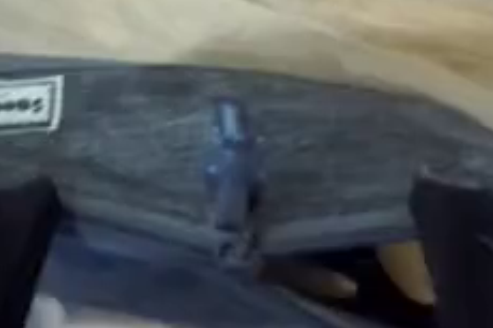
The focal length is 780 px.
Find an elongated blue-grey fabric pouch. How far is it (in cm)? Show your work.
Location: (264, 166)
Opposite edges: (164, 321), (224, 69)
Apparent span = sqrt((224 - 164)**2 + (321 - 69)**2) = 259 px
True span ~ 8.4 cm
Depth = focal length * true span / apparent span = 780 * 8.4 / 259 = 25.3 cm
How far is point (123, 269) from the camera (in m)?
0.24
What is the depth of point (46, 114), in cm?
25.5
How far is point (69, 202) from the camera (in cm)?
23.9
